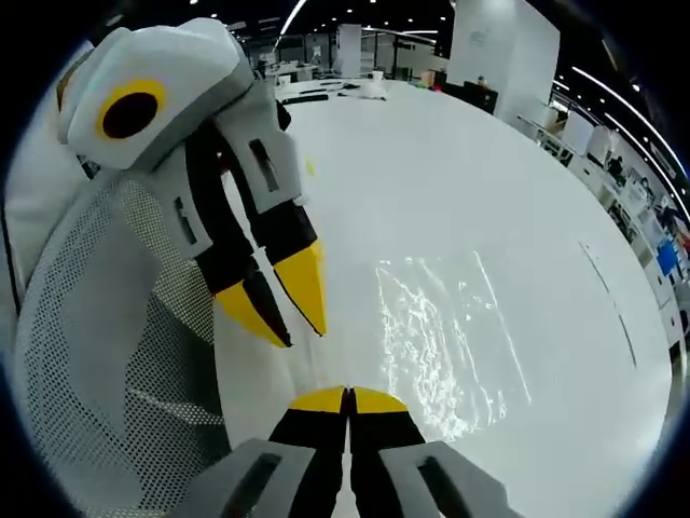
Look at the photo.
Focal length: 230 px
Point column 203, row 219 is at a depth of 9.9 cm.
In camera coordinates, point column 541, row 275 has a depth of 21.0 cm.
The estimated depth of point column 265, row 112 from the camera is 7.6 cm.
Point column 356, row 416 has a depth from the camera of 7.6 cm.
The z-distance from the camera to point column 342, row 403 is 8.8 cm.
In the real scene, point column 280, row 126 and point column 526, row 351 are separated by 26.3 cm, point to point.
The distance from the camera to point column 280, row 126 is 9.2 cm.
